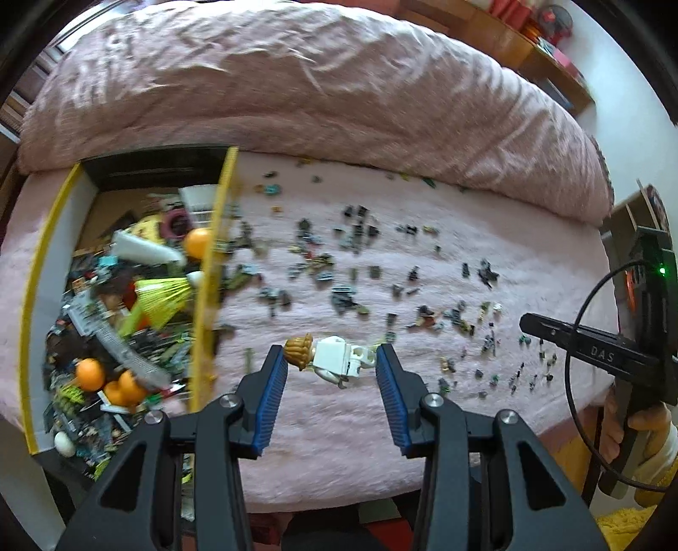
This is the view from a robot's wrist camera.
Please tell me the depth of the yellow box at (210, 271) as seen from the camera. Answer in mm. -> Looks like 266 mm.
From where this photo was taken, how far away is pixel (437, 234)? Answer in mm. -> I'd estimate 399 mm.
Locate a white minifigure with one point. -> (339, 358)
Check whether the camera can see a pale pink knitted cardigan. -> no
